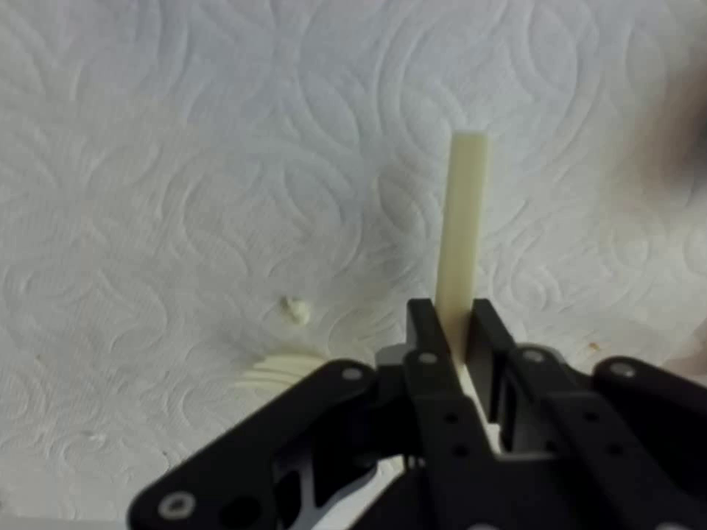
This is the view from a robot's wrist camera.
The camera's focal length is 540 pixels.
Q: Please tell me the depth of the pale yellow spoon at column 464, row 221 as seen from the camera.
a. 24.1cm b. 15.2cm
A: b
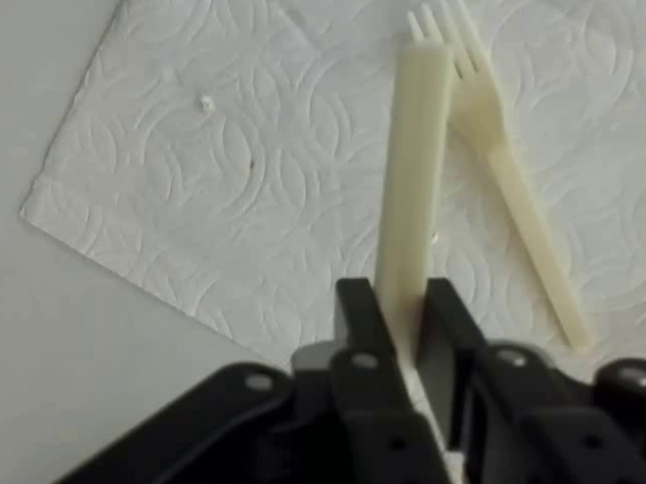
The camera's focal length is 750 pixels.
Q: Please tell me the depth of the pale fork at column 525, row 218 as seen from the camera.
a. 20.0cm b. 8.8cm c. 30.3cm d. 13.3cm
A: c
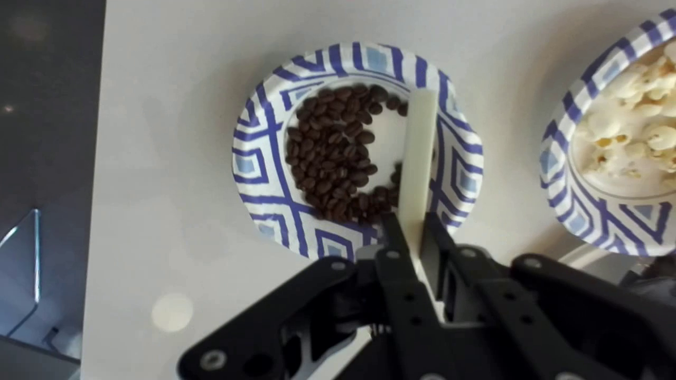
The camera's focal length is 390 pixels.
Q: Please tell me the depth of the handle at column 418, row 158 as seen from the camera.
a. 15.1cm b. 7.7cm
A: a
